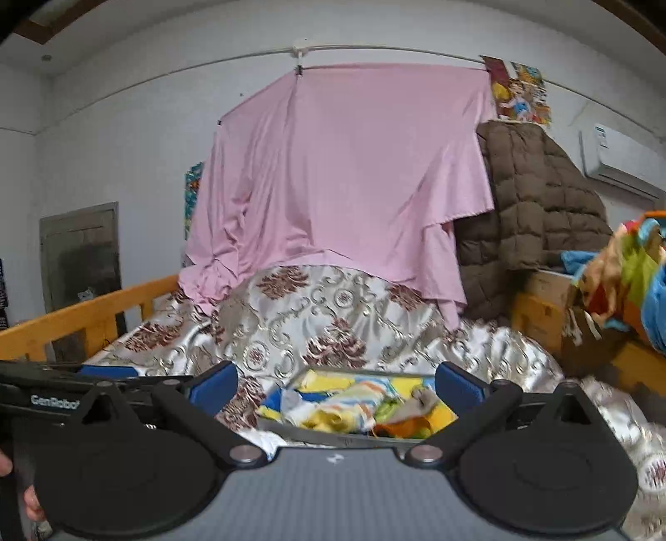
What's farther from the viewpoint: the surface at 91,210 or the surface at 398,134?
Comparing the surface at 398,134 and the surface at 91,210, the more distant object is the surface at 91,210.
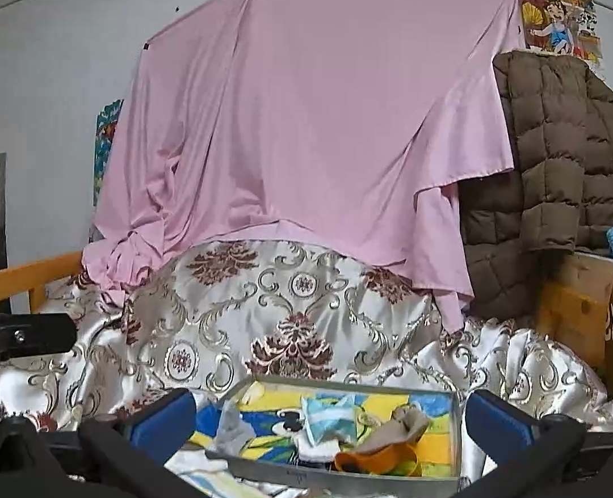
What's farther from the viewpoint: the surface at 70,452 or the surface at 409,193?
Comparing the surface at 409,193 and the surface at 70,452, the more distant object is the surface at 409,193.
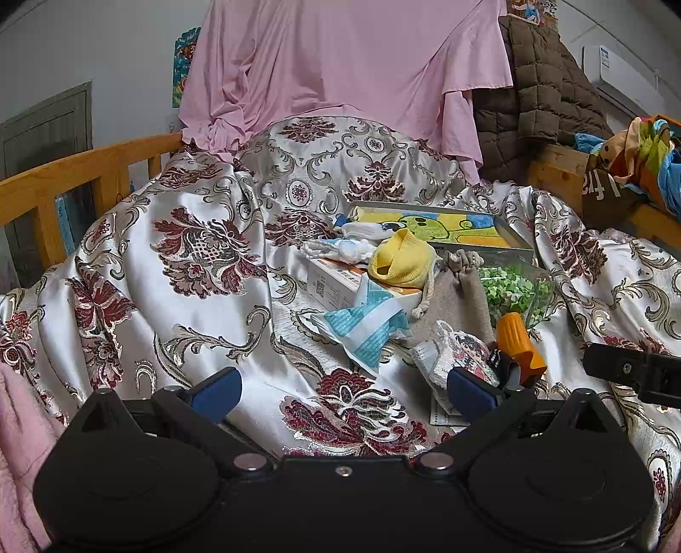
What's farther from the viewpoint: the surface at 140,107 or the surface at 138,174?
Comparing the surface at 138,174 and the surface at 140,107, the more distant object is the surface at 140,107.
